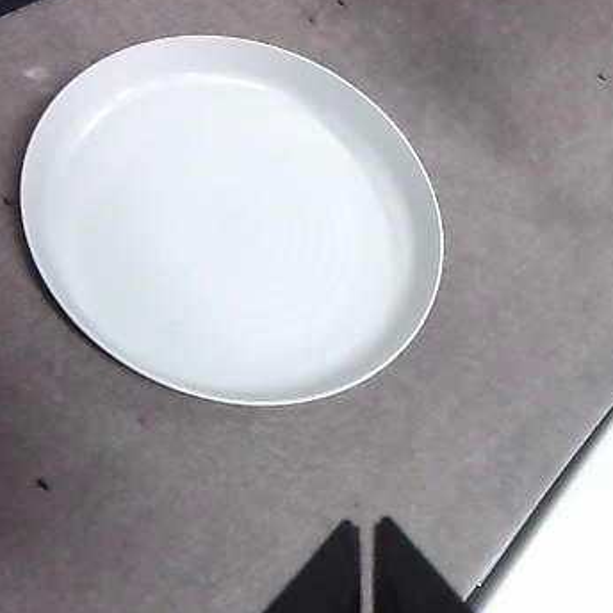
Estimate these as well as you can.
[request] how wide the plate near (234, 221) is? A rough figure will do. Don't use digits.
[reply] Nineteen centimetres.
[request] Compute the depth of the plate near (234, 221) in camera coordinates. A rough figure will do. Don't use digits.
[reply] Thirty-seven centimetres.
